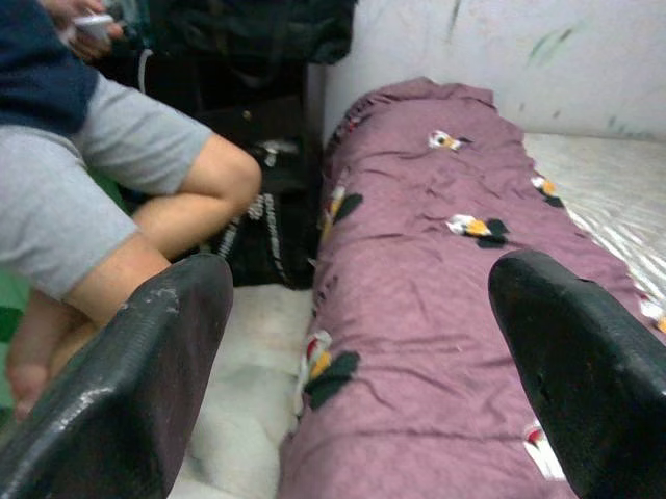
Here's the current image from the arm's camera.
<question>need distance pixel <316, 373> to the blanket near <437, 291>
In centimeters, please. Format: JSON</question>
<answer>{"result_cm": 23.6}</answer>
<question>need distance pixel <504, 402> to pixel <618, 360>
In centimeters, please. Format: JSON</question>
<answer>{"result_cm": 49.6}</answer>
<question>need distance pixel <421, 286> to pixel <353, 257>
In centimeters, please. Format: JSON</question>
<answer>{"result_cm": 14.9}</answer>
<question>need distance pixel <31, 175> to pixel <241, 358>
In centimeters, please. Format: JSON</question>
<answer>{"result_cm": 66.5}</answer>
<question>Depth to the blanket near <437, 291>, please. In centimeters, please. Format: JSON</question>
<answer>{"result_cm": 68.4}</answer>
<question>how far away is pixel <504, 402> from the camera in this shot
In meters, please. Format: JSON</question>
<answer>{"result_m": 0.498}</answer>
